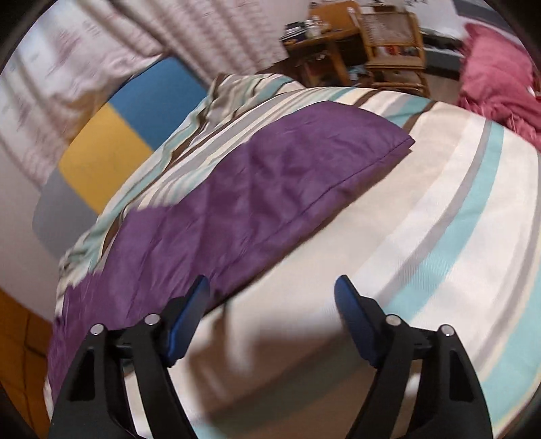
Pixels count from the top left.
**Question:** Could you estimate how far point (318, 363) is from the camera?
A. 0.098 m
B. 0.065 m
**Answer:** A

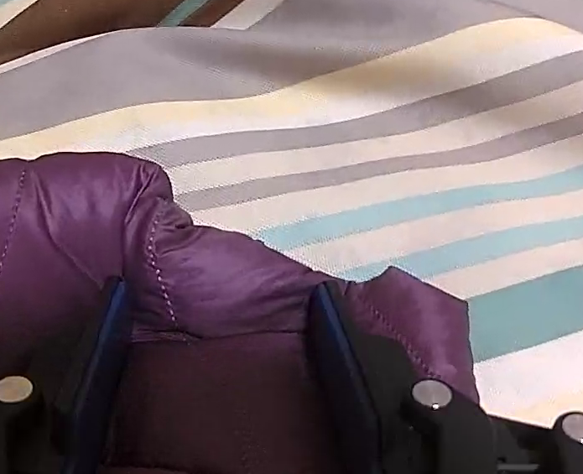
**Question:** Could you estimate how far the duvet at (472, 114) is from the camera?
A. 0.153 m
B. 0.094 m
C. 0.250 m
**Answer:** A

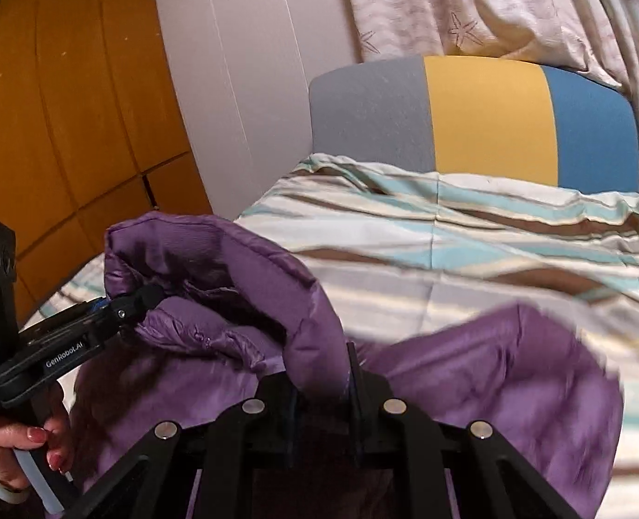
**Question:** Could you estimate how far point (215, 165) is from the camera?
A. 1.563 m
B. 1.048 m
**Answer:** A

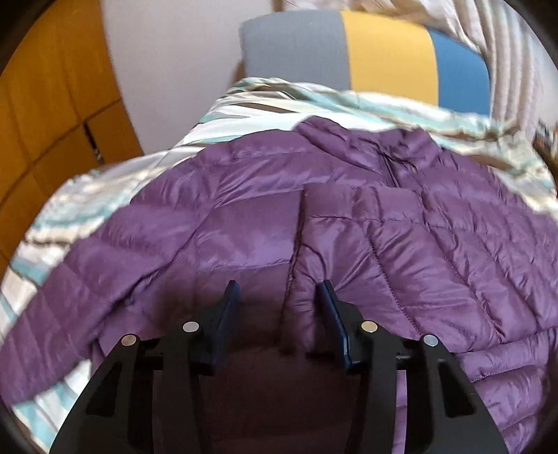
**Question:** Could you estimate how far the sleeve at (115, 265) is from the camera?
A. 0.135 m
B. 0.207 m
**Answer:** A

